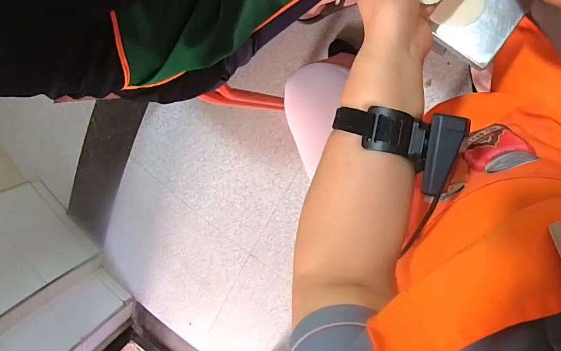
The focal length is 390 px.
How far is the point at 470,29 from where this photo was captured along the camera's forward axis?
0.378 metres

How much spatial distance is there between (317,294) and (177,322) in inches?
53.89

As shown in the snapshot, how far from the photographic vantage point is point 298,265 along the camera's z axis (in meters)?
0.329

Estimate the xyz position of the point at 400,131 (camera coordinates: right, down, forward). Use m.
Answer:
(0.095, -0.036, 0.302)

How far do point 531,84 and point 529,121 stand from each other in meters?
0.057

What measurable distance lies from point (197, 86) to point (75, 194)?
1253 mm

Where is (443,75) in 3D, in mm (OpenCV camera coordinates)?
(421, -270, 951)

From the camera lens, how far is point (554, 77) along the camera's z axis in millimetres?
413

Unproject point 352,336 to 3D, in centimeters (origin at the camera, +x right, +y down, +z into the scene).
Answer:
(4.4, 10.8, 24.4)

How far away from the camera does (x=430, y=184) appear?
0.306 m

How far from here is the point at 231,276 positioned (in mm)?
1345

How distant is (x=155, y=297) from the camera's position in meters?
1.509

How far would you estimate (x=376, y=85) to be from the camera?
1.010 ft

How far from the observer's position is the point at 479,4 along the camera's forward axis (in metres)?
0.367

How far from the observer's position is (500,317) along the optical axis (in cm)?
18.5
